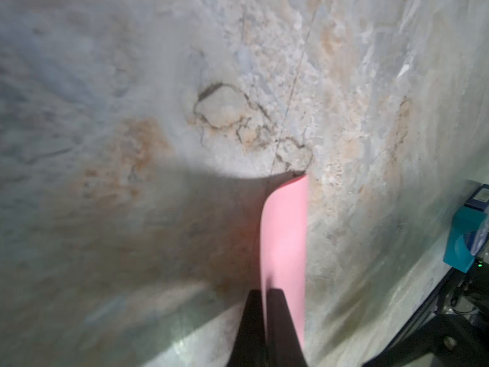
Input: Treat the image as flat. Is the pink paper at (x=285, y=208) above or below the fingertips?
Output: above
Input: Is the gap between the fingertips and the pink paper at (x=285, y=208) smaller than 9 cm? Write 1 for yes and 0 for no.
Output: 1
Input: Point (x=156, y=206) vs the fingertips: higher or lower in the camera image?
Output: higher
